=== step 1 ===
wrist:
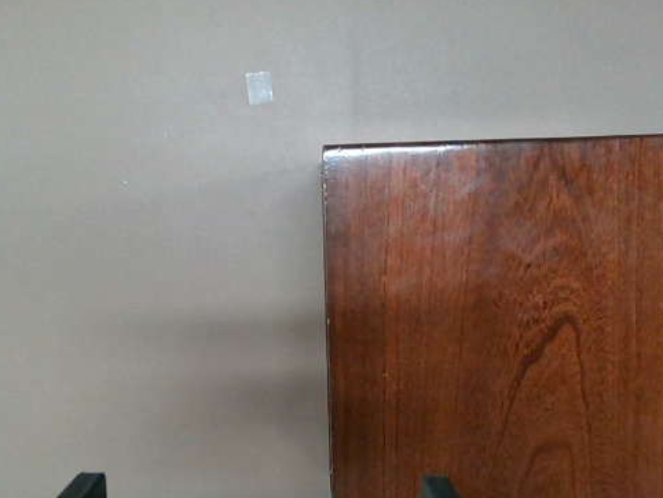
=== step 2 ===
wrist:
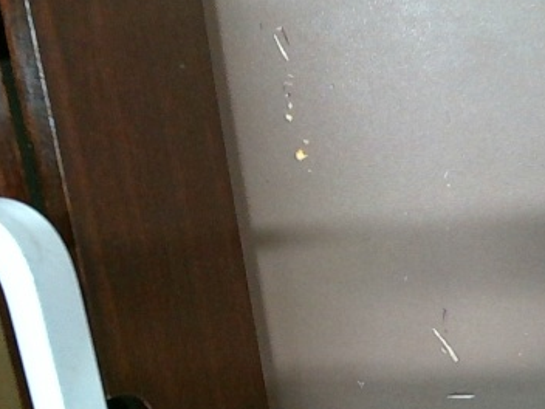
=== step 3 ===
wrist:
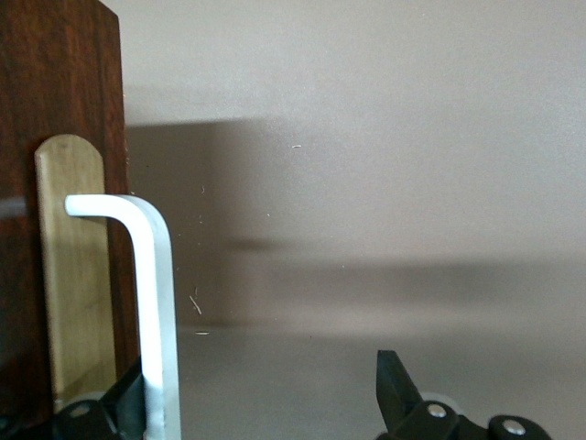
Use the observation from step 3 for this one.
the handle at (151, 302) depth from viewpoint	0.118m
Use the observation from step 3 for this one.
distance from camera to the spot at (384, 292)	0.266m
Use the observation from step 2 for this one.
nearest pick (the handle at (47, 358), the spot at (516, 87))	the handle at (47, 358)
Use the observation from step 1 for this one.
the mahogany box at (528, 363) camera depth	0.360m
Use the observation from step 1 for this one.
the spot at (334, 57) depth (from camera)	0.537m
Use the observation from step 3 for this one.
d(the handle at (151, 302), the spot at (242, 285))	0.165m
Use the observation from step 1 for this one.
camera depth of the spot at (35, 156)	0.536m
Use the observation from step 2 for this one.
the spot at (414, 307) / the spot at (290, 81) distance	0.108m
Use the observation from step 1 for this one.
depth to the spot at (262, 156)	0.545m
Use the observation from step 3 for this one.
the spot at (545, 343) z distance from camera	0.253m
